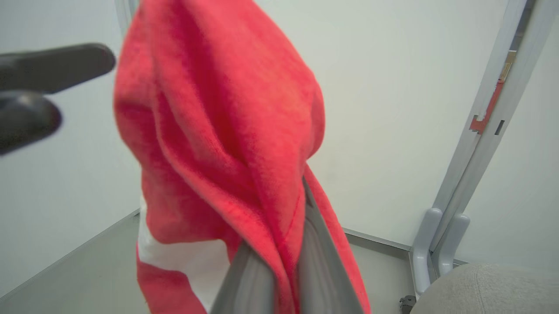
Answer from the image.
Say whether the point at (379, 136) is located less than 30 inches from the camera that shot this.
yep
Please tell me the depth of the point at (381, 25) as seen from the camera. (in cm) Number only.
48.0
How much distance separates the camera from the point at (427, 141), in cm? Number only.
53.5
